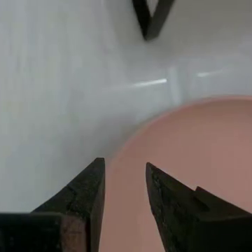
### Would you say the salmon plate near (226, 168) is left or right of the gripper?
Right.

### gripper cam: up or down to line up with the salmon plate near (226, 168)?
Down.

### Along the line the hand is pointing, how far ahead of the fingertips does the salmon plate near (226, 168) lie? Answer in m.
0.054 m.

